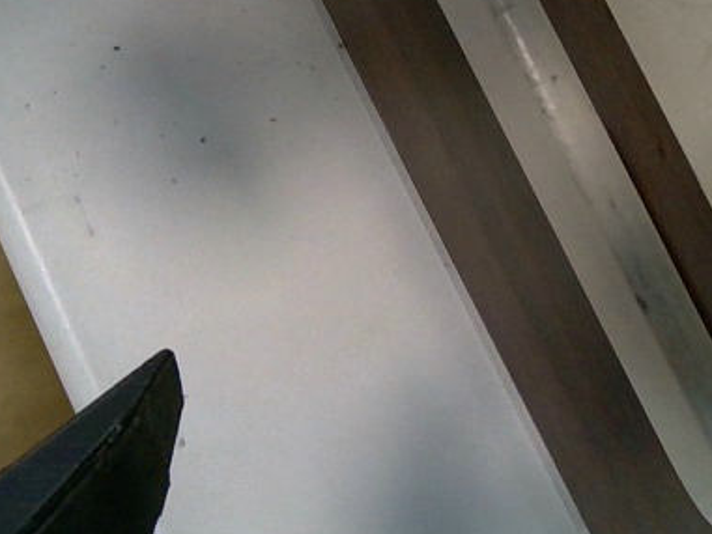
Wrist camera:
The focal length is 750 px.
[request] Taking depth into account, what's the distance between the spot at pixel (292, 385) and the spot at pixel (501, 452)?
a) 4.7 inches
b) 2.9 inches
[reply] b)
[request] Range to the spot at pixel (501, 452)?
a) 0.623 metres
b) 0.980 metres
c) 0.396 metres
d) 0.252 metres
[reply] d)
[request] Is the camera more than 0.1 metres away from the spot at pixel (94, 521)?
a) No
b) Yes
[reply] a)
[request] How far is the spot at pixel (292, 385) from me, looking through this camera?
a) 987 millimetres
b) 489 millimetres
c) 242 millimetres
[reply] c)
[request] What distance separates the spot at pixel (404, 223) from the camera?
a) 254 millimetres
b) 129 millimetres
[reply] a)
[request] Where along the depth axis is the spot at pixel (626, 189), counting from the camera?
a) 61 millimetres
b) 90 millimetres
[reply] b)
